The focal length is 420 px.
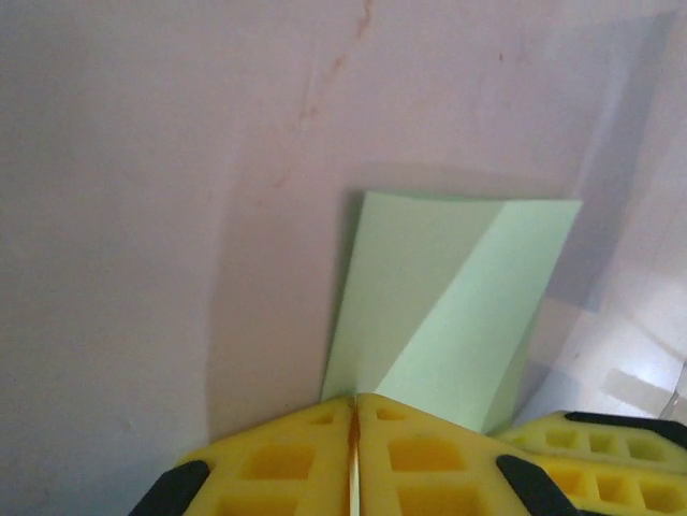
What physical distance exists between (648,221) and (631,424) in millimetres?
126

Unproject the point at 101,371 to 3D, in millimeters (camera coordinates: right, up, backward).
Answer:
(-32, -15, -56)

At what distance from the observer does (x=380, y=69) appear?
74mm

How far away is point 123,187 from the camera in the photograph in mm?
52

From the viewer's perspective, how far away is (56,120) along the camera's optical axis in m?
0.045

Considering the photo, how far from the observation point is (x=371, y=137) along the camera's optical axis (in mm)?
77

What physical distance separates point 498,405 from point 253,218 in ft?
0.407

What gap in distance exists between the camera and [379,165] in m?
0.080

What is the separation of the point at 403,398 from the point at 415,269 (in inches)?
1.37

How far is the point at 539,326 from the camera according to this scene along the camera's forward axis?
0.156 meters

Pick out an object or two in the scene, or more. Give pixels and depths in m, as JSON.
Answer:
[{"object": "white table", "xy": [129, 215], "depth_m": 0.053}]

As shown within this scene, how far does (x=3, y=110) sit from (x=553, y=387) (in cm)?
20.8

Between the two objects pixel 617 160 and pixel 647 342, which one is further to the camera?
pixel 647 342

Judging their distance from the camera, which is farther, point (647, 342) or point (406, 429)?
point (647, 342)

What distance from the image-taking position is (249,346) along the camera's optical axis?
7.1cm

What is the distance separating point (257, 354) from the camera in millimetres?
72

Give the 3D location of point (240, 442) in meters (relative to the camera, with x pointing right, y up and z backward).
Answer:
(-0.017, -0.031, -0.069)

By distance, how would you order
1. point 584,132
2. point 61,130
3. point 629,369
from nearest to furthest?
1. point 61,130
2. point 584,132
3. point 629,369
